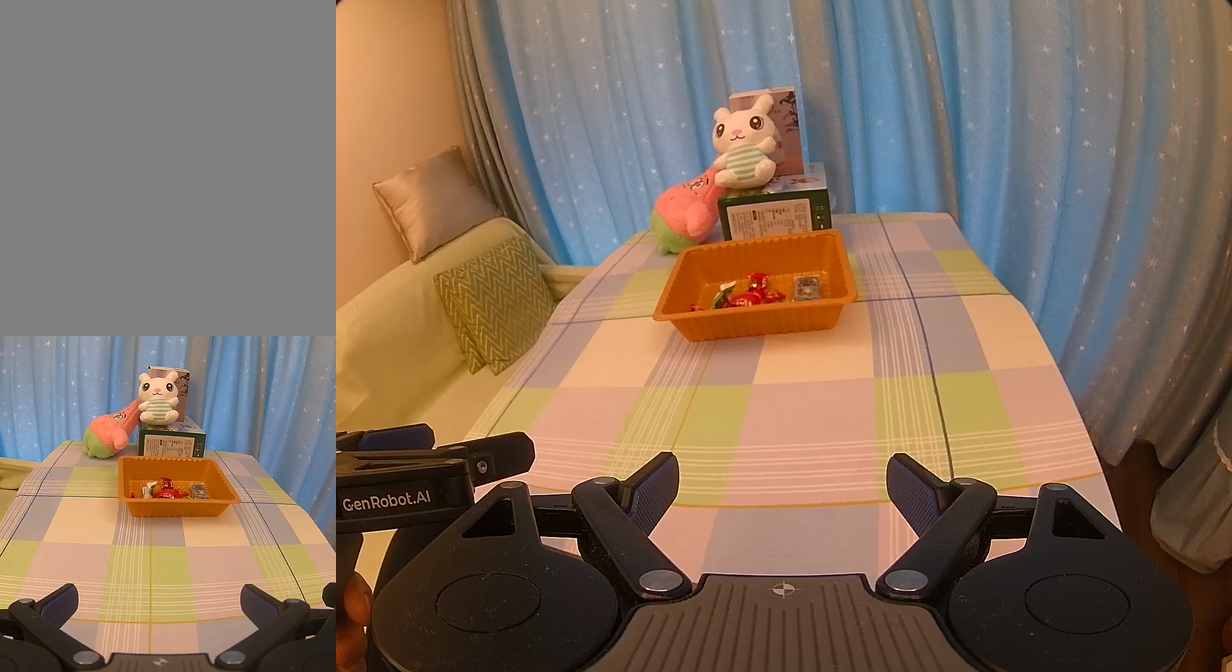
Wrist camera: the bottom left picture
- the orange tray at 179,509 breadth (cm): 27.4
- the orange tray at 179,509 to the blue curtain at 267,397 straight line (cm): 71.8
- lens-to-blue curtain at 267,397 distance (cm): 87.8
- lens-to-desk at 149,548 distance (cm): 49.0
